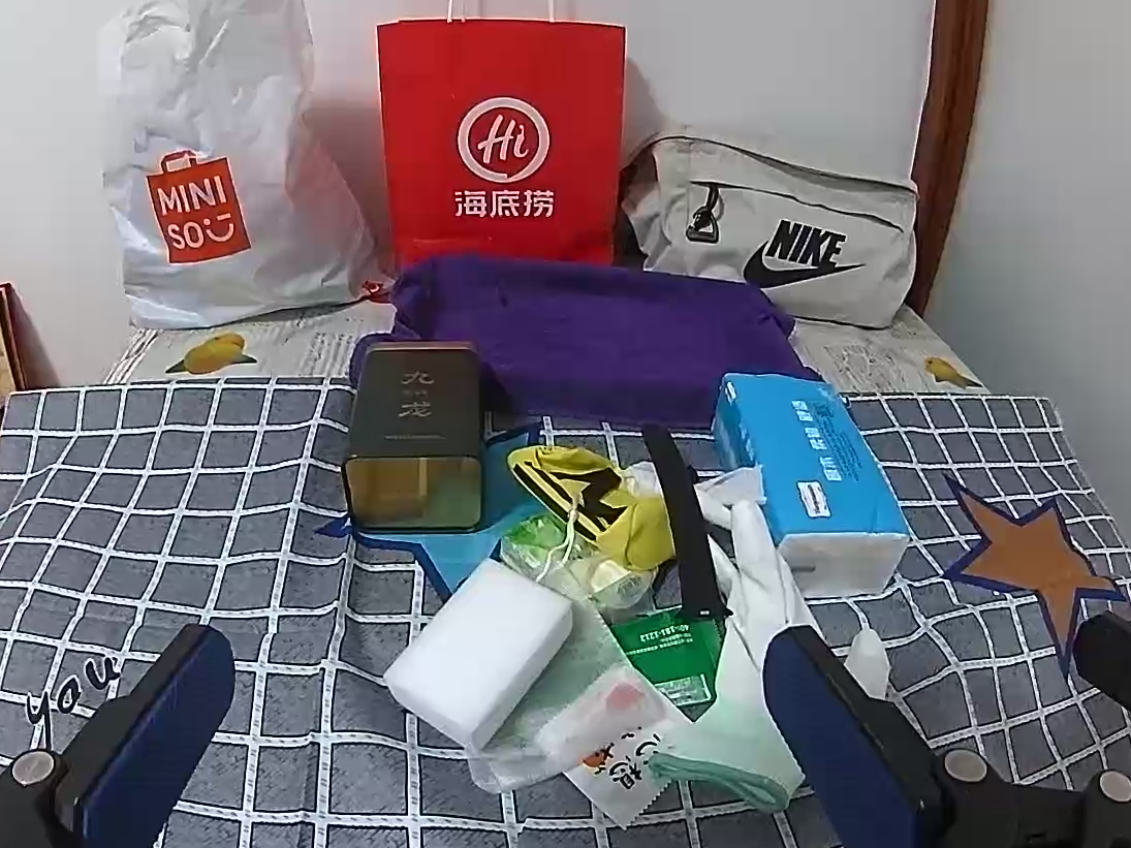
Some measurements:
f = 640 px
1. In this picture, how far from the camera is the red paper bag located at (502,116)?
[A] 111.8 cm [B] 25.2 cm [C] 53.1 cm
[C] 53.1 cm
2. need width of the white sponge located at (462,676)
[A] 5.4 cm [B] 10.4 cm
[A] 5.4 cm
